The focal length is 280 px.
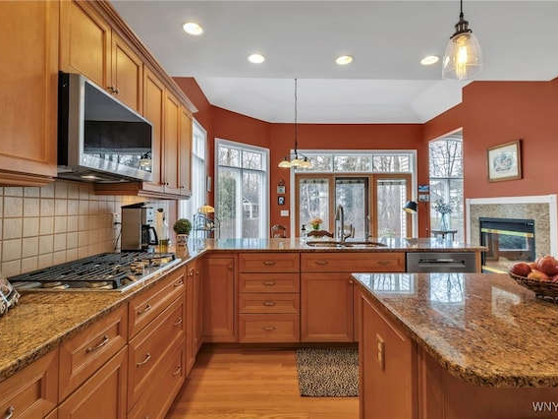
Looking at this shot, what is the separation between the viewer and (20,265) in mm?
1385

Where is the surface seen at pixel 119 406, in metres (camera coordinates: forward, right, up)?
(1.12, -0.64, -0.79)

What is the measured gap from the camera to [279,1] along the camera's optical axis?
1895 millimetres

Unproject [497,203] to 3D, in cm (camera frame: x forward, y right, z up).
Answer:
(430, 330, 10)

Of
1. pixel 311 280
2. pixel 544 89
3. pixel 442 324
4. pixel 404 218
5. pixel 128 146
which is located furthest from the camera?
pixel 404 218

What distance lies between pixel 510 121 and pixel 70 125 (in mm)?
5220

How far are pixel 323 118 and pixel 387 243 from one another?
4008mm

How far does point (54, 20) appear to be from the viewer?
46.6 inches

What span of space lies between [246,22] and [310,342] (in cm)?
270

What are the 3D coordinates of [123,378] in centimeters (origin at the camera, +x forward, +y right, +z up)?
(115, -64, -69)

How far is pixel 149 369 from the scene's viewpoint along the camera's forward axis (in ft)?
4.57

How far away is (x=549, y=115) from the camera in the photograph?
3.49m

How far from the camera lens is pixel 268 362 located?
7.87ft

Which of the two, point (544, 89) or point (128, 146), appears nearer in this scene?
point (128, 146)

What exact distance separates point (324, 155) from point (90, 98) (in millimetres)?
5482

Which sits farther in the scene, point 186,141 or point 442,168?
point 442,168

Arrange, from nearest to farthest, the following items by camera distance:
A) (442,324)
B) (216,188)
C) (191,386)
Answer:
(442,324)
(191,386)
(216,188)

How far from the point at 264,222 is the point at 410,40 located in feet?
14.2

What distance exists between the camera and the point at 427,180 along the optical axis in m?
6.32

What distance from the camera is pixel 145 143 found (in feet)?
6.18

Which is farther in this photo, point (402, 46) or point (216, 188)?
point (216, 188)

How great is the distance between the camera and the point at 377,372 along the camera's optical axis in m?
1.21

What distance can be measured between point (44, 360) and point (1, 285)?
0.46 m
